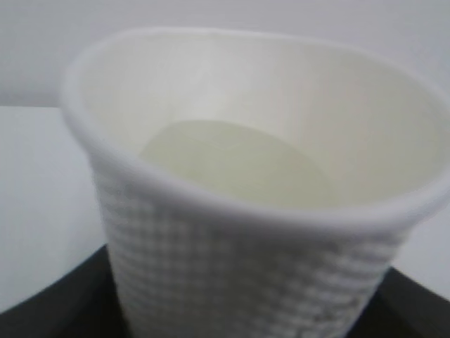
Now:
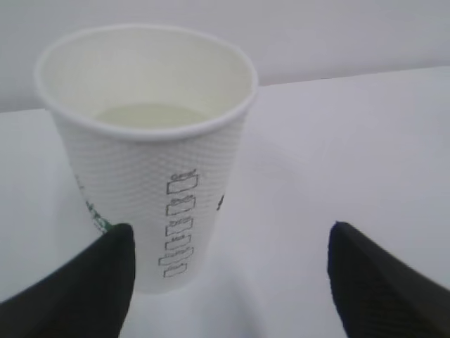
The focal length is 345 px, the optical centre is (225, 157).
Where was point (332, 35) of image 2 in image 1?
[399, 68]
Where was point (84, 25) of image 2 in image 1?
[119, 19]
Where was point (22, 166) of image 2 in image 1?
[18, 177]
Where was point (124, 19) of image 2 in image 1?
[166, 18]
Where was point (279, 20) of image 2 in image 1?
[342, 43]
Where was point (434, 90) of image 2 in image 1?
out of view
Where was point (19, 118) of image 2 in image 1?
[27, 116]
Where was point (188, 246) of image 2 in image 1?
out of view
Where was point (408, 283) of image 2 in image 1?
on the gripper
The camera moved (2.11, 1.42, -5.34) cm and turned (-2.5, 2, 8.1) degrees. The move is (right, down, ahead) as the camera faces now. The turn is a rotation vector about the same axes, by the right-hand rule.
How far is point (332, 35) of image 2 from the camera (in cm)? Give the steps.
Same point in image 1: (399, 68)
Lens distortion: small
Without the rotation = (399, 68) rotated by (2.5, -2, -8.1) degrees = (371, 31)
Disparity in x = 371 - 332 = 39 px
Pixels from centre = 371 - 225 = 146 px
Depth = (focal length * move right - pixels from centre * move ahead) / disparity = (345 * 2.11 - 146 * (-5.34)) / 39 = (727.95 - (-779.64)) / 39 = 1507.59 / 39 = 38.7 cm
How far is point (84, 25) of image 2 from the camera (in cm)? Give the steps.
Same point in image 1: (119, 19)
Lens distortion: small
Without the rotation = (119, 19) rotated by (2.5, -2, -8.1) degrees = (84, 17)
Disparity in y = 17 - 25 = -8 px, too small to triangulate
Depth ≈ 30.8 cm
